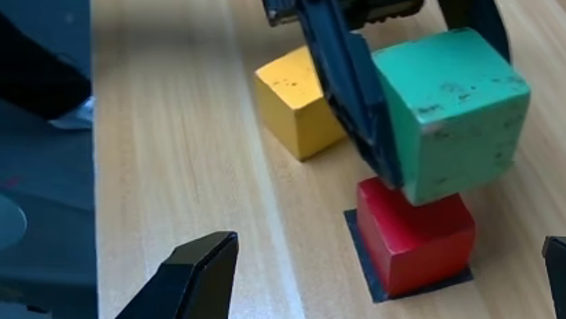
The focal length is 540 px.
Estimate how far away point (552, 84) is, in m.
0.32
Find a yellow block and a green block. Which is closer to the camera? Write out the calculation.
Yellow block: pixel (296, 113), depth ≈ 27.0 cm
Green block: pixel (458, 99), depth ≈ 18.0 cm
Depths: 18.0 < 27.0
Answer: green block
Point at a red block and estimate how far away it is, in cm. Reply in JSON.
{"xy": [418, 246], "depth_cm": 22.5}
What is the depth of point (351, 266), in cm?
26.1
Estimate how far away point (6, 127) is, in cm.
136.9
